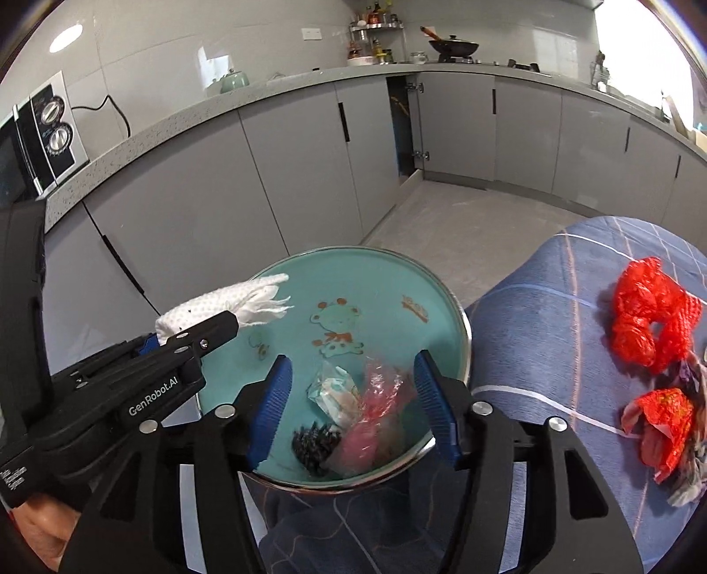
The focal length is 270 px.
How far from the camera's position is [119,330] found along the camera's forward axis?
404 millimetres

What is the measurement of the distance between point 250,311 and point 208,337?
0.156 ft

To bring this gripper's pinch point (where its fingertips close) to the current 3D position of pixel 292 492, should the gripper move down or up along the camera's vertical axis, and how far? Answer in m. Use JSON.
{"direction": "down", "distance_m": 0.079}

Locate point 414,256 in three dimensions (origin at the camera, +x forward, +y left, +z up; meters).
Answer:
(1.150, -0.280, 0.144)

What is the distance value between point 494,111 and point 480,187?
50.8cm

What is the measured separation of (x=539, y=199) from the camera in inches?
50.72

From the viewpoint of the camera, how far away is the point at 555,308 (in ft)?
0.49

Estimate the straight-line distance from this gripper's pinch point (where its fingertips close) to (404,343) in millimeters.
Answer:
177

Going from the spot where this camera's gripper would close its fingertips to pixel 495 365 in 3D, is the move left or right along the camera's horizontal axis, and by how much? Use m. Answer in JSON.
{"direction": "right", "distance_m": 0.083}

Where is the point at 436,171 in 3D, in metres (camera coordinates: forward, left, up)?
(1.557, -0.553, 0.752)

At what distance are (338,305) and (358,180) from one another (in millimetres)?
802

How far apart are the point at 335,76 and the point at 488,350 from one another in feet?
2.89

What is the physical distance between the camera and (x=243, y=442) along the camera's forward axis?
0.212ft

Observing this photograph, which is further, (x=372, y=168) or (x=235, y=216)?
(x=372, y=168)

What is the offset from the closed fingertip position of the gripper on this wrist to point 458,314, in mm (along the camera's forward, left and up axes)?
(58, -78, 19)

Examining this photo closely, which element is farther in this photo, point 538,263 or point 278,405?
point 538,263

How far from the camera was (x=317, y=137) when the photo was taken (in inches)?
28.84

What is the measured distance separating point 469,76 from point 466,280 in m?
1.11

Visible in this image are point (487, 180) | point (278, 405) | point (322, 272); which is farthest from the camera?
point (487, 180)

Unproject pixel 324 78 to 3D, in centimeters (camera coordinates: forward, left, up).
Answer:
(63.0, 7.6, 62.7)

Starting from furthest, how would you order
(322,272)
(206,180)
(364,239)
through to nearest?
(364,239)
(206,180)
(322,272)

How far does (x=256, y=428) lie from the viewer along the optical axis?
71 millimetres

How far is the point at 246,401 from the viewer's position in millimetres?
82

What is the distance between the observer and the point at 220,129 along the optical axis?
472mm

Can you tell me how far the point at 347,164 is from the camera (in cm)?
90.0

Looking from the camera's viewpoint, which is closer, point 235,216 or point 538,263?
point 538,263

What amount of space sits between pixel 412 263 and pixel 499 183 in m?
1.56
